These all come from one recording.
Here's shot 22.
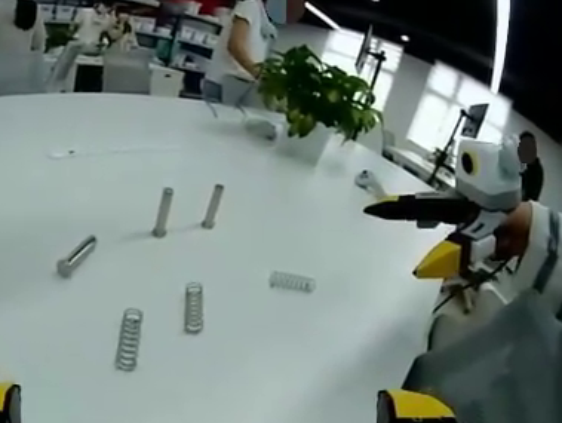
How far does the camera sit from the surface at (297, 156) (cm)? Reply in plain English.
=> From the viewpoint of this photo, the surface at (297, 156) is 96.2 centimeters away.
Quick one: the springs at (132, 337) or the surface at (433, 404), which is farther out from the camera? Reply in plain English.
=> Depth comparison of the surface at (433, 404) and the springs at (132, 337): the farther is the springs at (132, 337).
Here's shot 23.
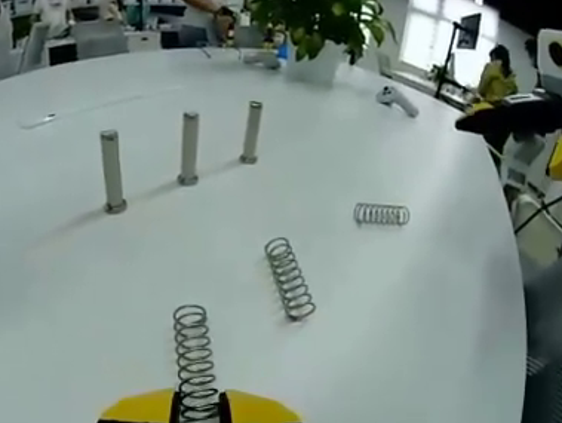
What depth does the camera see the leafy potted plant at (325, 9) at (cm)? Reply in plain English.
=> The leafy potted plant at (325, 9) is at a depth of 66.2 centimeters.
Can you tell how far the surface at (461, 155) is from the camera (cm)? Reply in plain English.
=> In camera coordinates, the surface at (461, 155) has a depth of 59.0 centimeters.
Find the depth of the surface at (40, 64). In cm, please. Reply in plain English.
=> From where the picture was taken, the surface at (40, 64) is about 145.9 centimeters away.
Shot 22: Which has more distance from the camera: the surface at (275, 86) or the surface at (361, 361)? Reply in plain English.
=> Given the surface at (361, 361) and the surface at (275, 86), the farther one from the lens is the surface at (275, 86).
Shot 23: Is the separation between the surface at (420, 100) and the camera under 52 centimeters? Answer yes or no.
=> no
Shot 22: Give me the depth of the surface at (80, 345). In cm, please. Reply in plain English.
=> In camera coordinates, the surface at (80, 345) has a depth of 18.1 centimeters.
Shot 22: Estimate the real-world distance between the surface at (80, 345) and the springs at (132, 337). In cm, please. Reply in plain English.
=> Measured in 3D, the distance from the surface at (80, 345) to the springs at (132, 337) is 4.3 centimeters.
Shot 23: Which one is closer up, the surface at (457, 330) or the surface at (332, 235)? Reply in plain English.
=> Of the surface at (457, 330) and the surface at (332, 235), the shallower in depth is the surface at (457, 330).
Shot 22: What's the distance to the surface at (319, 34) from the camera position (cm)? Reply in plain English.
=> The surface at (319, 34) appears at a camera distance of 587.3 centimeters.
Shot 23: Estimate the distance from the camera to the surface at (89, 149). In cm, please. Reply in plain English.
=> The surface at (89, 149) appears at a camera distance of 27.2 centimeters.
